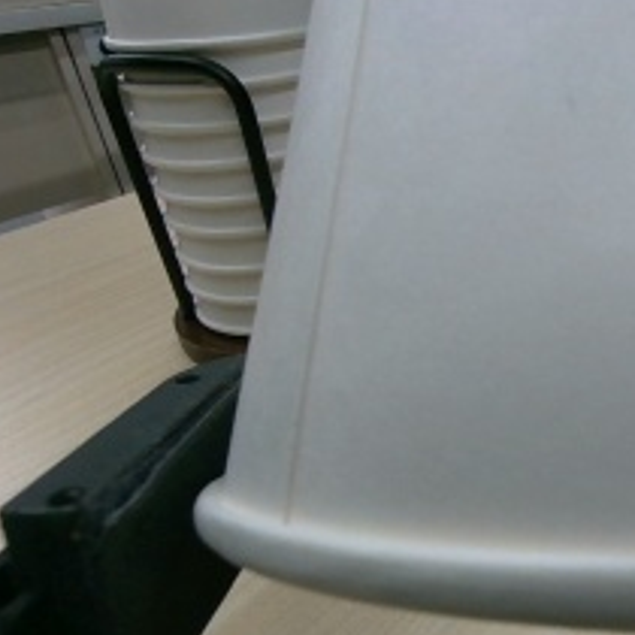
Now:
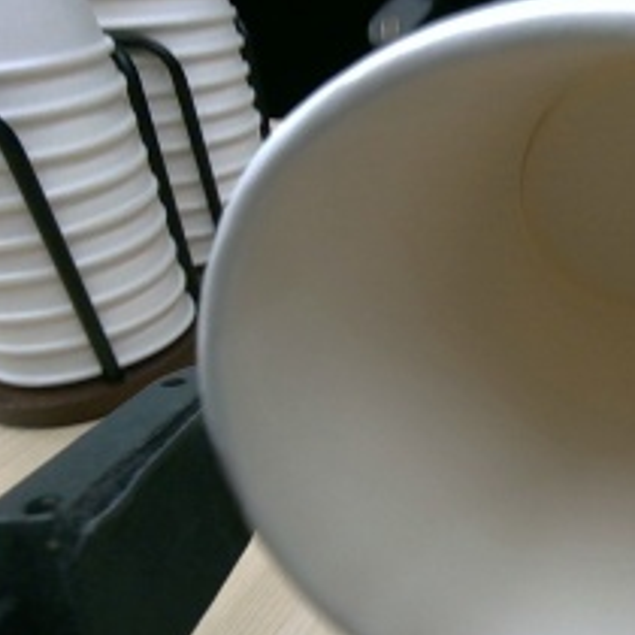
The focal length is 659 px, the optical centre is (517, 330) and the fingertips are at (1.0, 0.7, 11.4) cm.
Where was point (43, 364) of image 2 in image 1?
[245, 315]
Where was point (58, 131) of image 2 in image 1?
[284, 98]
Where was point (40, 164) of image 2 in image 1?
[266, 129]
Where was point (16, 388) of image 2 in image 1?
[220, 335]
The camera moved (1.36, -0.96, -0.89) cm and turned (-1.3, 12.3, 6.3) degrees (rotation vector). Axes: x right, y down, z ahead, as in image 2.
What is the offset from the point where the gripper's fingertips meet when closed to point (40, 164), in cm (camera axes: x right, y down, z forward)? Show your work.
In image 1: (266, 129)
Lens distortion: small
Without the rotation = (266, 129) rotated by (1.3, -12.3, -6.3) degrees = (59, 128)
Shift in y = 128 - 164 = -36 px
Pixels from centre = 128 - 330 = -202 px
Depth = (focal length * move down - pixels from centre * move ahead) / shift = (659 * (-0.96) - (-202) * (-0.89)) / (-36) = (-632.64 - 179.78) / (-36) = -812.42 / (-36) = 22.6 cm
Right of the camera ≈ -16.6 cm
Down from the camera ≈ -5.7 cm
Offset = (right, down, depth) - fingertips = (-16.6, -5.7, 22.6) - (1.0, 0.7, 11.4) = (-17.6, -6.4, 11.2) cm
Would the fingertips close on that exact spot? no
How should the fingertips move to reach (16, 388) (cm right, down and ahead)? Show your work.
In image 1: (220, 335)
Lens distortion: small
Without the rotation = (220, 335) rotated by (1.3, -12.3, -6.3) degrees = (31, 365)
Shift in y = 365 - 388 = -23 px
Pixels from centre = 365 - 330 = 35 px
Depth = (focal length * move down - pixels from centre * move ahead) / shift = (659 * (-0.96) - 35 * (-0.89)) / (-23) = (-632.64 - (-31.15)) / (-23) = -601.49 / (-23) = 26.2 cm
Right of the camera ≈ -20.2 cm
Down from the camera ≈ 2.4 cm
Offset = (right, down, depth) - fingertips = (-20.2, 2.4, 26.2) - (1.0, 0.7, 11.4) = (-21.2, 1.7, 14.8) cm
Would the fingertips close on that exact spot? no
